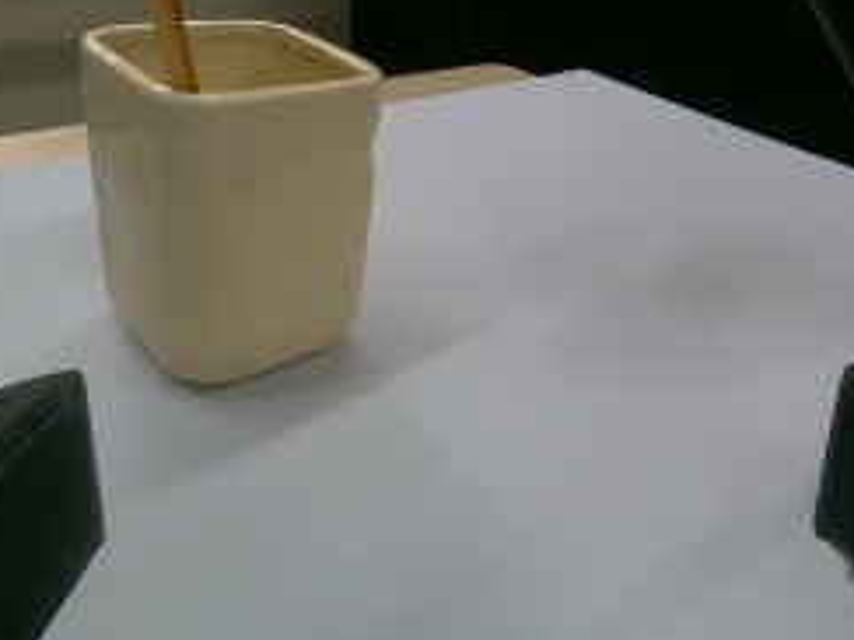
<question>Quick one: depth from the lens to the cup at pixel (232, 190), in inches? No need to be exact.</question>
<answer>9 in.</answer>
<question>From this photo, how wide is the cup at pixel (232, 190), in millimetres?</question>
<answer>95 mm.</answer>
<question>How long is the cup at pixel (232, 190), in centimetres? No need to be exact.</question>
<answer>13 cm.</answer>
